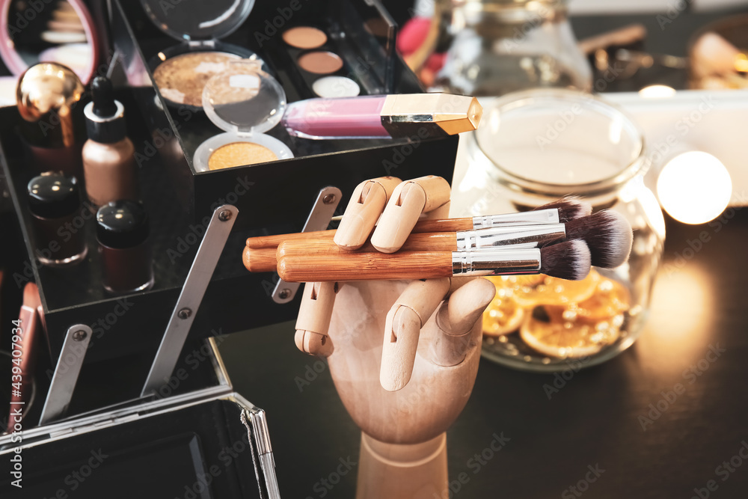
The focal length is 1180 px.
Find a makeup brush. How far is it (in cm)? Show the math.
Position in the image: (585, 229)
Endpoints: (244, 253), (630, 232)
Apparent size = √((630 − 244)² + (253 − 232)²) = 387 px
Real size ≈ 15.1 cm
Depth = focal length × real size / apparent size = 1180 × 15.1 / 387 = 46.0 cm
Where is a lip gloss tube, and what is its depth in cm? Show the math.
Position in the image: (384, 116)
Endpoints: (282, 120), (482, 111)
Apparent size = √((482 − 282)² + (120 − 111)²) = 200 px
Real size ≈ 8.8 cm
Depth = focal length × real size / apparent size = 1180 × 8.8 / 200 = 51.9 cm
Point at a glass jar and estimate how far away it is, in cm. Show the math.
Position in the image: (543, 174)
Endpoints: (552, 89), (577, 365)
Apparent size = √((577 − 552)² + (365 − 89)²) = 277 px
Real size ≈ 15.4 cm
Depth = focal length × real size / apparent size = 1180 × 15.4 / 277 = 65.6 cm
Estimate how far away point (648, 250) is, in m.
0.65
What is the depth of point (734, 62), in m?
0.85
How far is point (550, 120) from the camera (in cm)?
67.1
